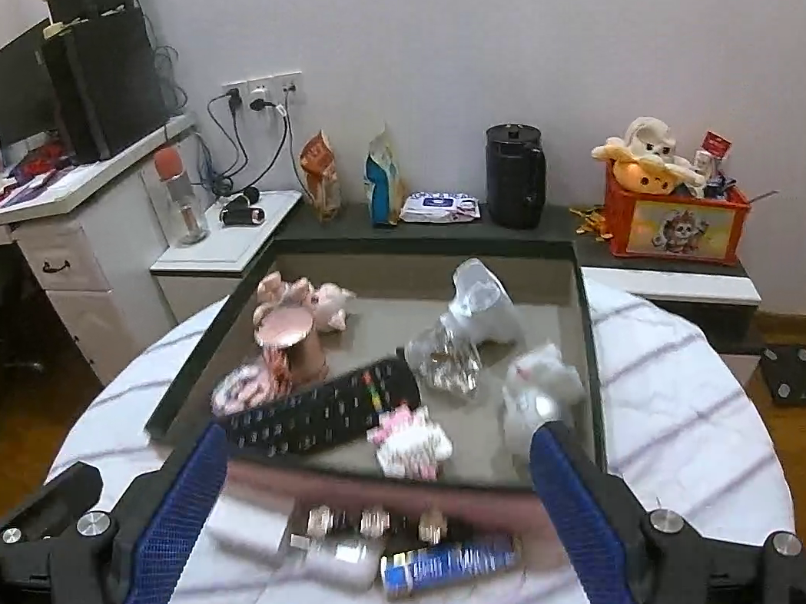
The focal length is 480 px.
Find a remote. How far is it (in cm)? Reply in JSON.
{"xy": [331, 414], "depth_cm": 31.1}
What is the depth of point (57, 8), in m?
0.81
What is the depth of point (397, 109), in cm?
112.6
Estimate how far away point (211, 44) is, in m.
1.11
